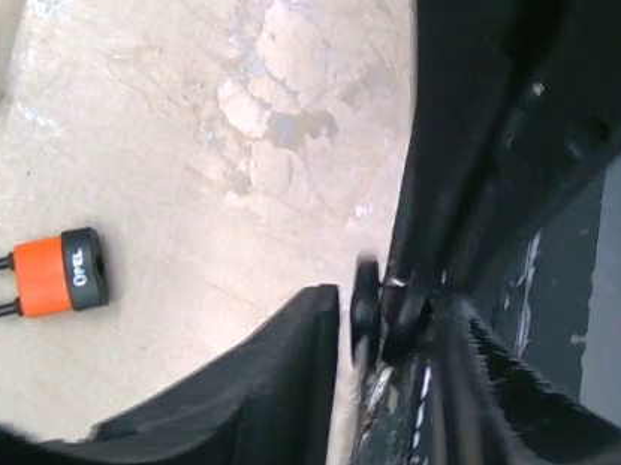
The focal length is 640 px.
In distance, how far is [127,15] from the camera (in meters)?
0.43

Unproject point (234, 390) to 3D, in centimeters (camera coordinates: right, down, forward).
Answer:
(-1.0, 2.1, 8.9)

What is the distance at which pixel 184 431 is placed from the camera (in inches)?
2.90

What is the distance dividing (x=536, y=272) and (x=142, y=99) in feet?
0.94

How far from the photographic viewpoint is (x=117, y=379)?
0.40 metres

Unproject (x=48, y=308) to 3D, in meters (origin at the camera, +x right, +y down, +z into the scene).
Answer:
(-0.141, 0.041, 0.384)

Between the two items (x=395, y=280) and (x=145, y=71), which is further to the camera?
(x=145, y=71)

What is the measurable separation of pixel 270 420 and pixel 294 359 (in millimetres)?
21

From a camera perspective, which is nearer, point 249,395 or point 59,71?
point 249,395

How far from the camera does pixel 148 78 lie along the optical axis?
1.411 feet

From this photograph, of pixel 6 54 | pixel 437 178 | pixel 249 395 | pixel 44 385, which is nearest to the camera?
pixel 249 395

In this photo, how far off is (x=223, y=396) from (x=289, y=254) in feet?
1.11

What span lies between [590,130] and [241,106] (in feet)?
1.15

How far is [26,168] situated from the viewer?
41.2 cm

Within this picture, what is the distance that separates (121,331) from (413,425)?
0.619 feet

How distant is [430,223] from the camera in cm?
13.6

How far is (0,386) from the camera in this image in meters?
0.39

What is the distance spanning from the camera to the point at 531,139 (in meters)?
0.11

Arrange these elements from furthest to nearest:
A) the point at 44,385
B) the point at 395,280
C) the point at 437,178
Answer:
1. the point at 44,385
2. the point at 395,280
3. the point at 437,178

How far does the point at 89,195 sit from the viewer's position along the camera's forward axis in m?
0.41

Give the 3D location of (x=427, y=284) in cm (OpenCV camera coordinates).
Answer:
(2.7, 1.2, 14.6)

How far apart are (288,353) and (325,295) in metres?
0.03

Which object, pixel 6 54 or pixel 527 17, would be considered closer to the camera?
pixel 527 17
